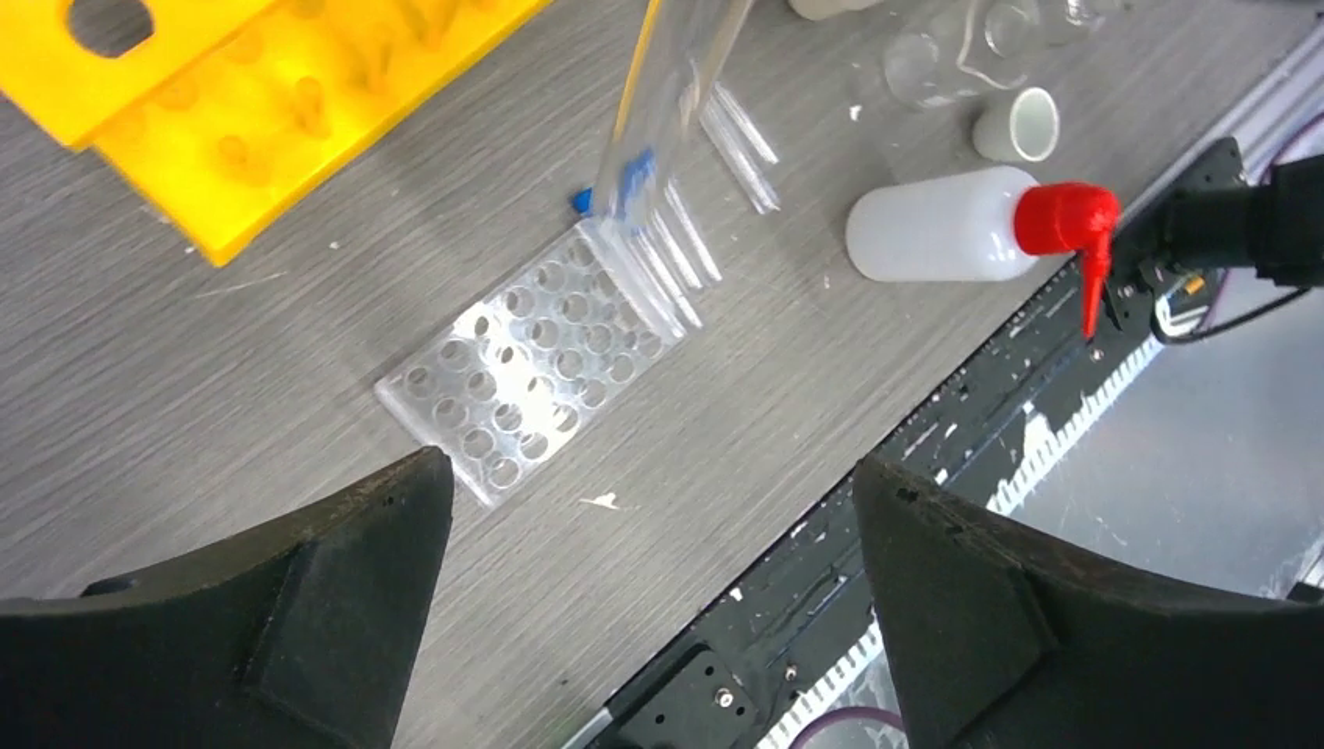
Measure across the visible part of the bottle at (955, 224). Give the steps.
True span ≈ 14.1 cm
Opposite edges: (861, 199), (1108, 266)
Apparent span = √((1108 − 861)² + (266 − 199)²) = 256 px
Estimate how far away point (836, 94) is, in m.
0.41
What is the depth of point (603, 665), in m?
0.39
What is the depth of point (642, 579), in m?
0.39
